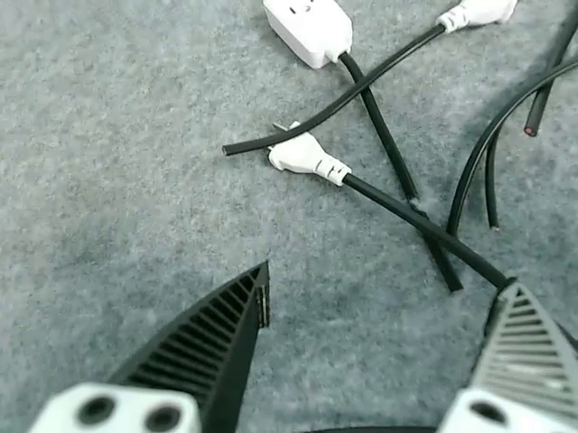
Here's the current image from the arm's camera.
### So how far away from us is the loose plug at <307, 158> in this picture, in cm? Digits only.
19.2

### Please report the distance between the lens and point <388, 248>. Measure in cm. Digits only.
17.9

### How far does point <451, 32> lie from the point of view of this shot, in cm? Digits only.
21.3

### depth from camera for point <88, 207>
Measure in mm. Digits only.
225

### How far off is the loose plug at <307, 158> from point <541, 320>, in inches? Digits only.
4.8

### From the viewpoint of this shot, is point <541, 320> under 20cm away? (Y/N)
Y

